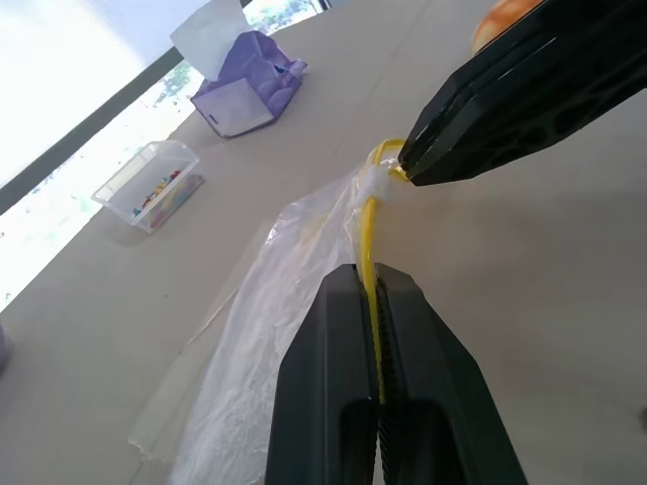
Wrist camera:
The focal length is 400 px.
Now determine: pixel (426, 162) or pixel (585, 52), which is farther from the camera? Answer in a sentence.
Ranking pixel (426, 162) and pixel (585, 52) by depth, the farther comes out as pixel (426, 162).
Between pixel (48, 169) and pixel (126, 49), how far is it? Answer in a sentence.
The 3D distance between pixel (126, 49) and pixel (48, 169) comes to 26.6 centimeters.
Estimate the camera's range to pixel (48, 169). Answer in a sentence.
The distance from the camera to pixel (48, 169) is 69.3 centimeters.
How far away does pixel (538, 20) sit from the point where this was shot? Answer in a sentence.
Relative to the camera, pixel (538, 20) sits at a depth of 9.8 centimeters.
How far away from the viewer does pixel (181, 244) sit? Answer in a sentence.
The distance between the lens and pixel (181, 244) is 37.2 centimeters.
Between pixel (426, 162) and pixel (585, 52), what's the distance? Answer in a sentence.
Between pixel (426, 162) and pixel (585, 52), the distance is 4.8 centimeters.
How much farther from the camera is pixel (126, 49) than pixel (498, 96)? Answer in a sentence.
Compared with pixel (498, 96), pixel (126, 49) is farther from the lens by 63.8 centimeters.
